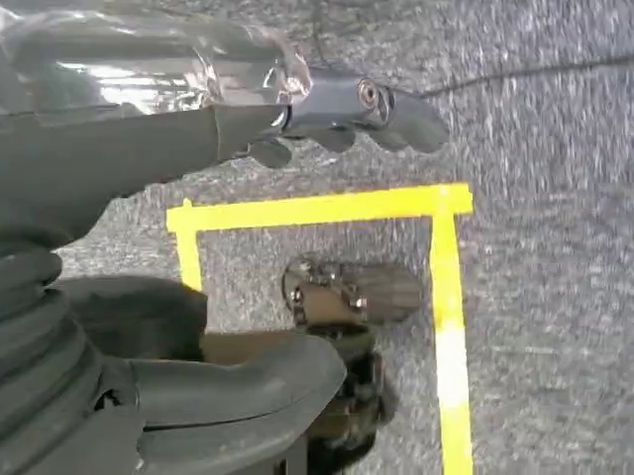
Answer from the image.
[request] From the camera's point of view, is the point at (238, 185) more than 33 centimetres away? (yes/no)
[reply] Yes
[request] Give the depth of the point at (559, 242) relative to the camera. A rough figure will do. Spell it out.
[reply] Fifty-nine centimetres
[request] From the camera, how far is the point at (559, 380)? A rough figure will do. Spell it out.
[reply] Fifty-eight centimetres
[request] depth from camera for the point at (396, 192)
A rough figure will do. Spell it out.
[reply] Sixty-eight centimetres
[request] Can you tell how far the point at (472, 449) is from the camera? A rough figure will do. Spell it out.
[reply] Sixty-two centimetres
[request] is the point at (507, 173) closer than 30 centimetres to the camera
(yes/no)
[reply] No
